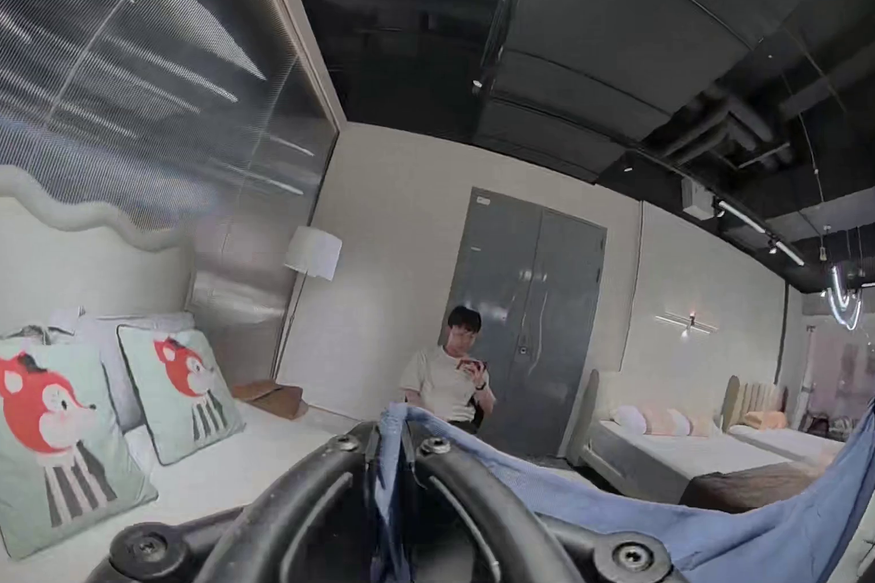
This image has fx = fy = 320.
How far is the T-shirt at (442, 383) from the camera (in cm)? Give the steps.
True size ≈ 47.1 cm
Edges: (411, 359), (474, 409)
Size in pixels = √((474 - 411)² + (409 - 359)²) = 80 px
Depth = focal length × true size / size in pixels = 320 × 47.1 / 80 = 188.4 cm
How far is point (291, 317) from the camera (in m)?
2.842
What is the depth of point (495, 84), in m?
2.002
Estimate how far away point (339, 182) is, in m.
2.955
